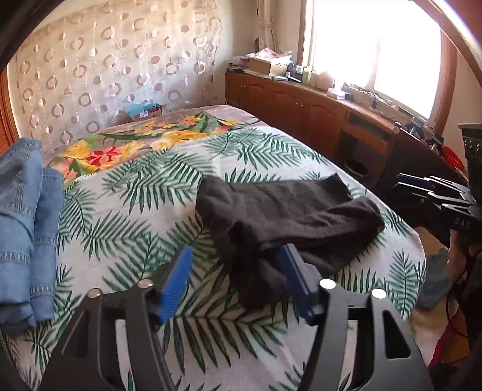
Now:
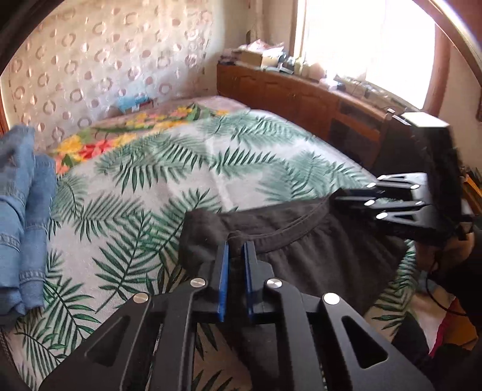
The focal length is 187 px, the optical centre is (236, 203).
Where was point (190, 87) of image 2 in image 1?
[199, 95]
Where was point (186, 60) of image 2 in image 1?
[195, 67]
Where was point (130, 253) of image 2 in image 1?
[138, 276]
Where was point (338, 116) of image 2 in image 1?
[346, 126]
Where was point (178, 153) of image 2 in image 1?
[184, 173]
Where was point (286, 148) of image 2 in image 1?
[292, 169]
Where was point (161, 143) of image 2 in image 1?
[168, 162]
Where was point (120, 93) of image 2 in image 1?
[128, 99]
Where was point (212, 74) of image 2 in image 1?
[221, 82]
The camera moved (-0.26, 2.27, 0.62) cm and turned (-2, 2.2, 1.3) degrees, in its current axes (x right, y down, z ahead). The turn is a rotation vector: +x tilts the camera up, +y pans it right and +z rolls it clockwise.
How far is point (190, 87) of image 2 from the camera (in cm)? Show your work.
In image 1: (199, 95)
Lens distortion: too large to triangulate
Depth by eye: about 171.2 cm
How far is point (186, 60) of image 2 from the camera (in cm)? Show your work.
In image 1: (195, 67)
Lens distortion: too large to triangulate
Depth by eye: about 147.5 cm
